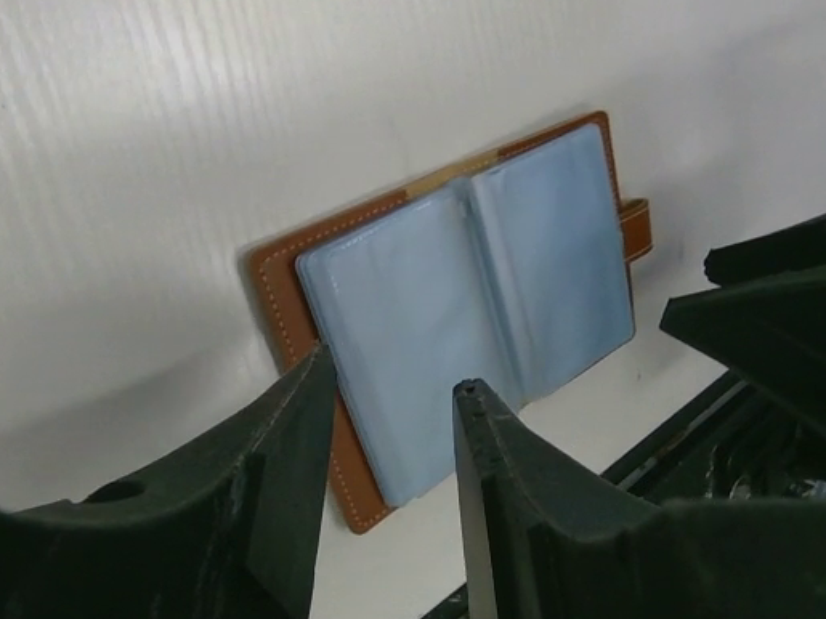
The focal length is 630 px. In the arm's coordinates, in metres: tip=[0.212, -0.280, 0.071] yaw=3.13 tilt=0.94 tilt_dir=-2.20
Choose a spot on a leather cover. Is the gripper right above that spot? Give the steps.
Leather cover: pixel (273, 262)
Spot straight below the gripper: (296, 356)
Gap right in the image ~ -0.006 m
Gap up in the image ~ 0.028 m
Image right, in the arm's axes = (cos(yaw), sin(yaw)) = (cos(3.13), sin(3.13)) = (-1.000, 0.012)
Image up, in the arm's axes = (-sin(yaw), cos(yaw)) = (-0.012, -1.000)
Move = gap right * image right + gap up * image up = -0.006 * (-1.000, 0.012) + 0.028 * (-0.012, -1.000) = (0.006, -0.028) m
Goal = tip + move = (0.212, -0.280) + (0.006, -0.028) = (0.218, -0.308) m
Length of the move = sqrt(0.006**2 + (-0.028)**2) = 0.029 m
Lined up (within 0.02 m)? 0.029 >= 0.02, so no
